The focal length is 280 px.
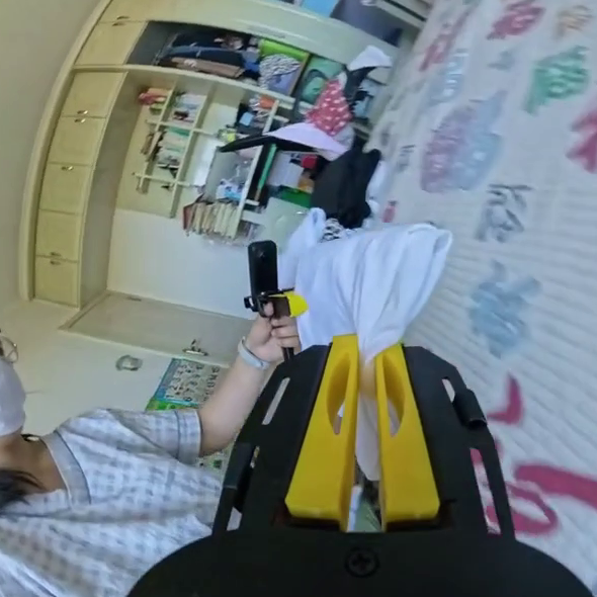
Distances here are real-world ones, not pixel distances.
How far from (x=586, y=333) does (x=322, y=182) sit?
58.5cm

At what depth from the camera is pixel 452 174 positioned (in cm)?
29.1

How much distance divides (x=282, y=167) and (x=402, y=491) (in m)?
2.296

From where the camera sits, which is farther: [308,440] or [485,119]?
[485,119]

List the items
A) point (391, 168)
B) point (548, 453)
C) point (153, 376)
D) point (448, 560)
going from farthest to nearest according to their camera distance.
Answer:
point (153, 376) → point (391, 168) → point (548, 453) → point (448, 560)

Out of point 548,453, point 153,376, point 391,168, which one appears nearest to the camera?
point 548,453

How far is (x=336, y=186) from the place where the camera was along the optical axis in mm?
524

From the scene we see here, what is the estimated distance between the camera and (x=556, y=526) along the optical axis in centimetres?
8.0

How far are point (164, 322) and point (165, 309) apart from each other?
0.254 metres

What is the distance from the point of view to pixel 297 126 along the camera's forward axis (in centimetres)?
100.0

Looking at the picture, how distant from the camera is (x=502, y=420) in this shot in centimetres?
15.2

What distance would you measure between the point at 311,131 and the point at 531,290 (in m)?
1.034

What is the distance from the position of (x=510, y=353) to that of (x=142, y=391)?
5.582 ft

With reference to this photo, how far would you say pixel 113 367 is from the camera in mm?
1541

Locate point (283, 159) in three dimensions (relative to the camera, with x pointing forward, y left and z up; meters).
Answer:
(2.076, 0.148, 1.052)

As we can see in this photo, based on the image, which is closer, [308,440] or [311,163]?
[308,440]

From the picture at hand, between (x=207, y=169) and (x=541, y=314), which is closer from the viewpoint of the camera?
(x=541, y=314)

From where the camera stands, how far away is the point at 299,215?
2.040m

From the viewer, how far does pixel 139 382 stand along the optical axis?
4.887 ft

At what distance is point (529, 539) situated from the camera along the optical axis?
9.2 cm

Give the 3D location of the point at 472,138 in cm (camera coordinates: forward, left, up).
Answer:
(26.7, -18.9, 19.9)

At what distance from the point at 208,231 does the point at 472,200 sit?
6.413ft

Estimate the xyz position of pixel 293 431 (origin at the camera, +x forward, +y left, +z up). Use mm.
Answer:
(74, 2, -36)
